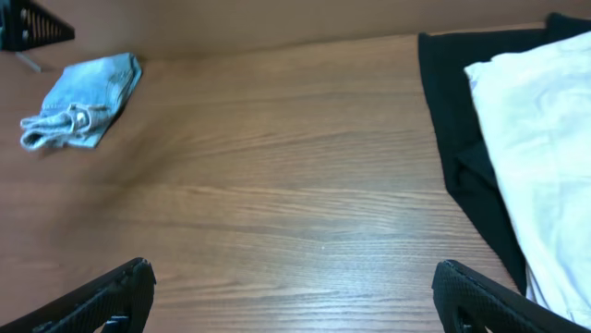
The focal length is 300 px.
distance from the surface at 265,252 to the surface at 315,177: 0.16 m.
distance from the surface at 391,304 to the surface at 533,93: 0.42 m.
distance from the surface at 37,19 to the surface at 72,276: 0.44 m.
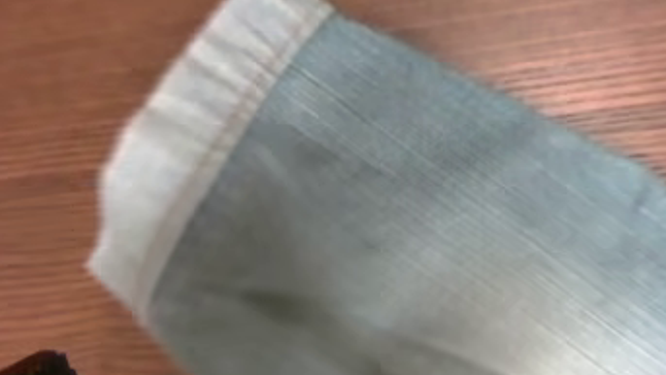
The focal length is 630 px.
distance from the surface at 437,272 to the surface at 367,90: 0.08 m.
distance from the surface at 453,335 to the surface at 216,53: 0.15 m.
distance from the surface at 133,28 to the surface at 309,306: 0.14 m.
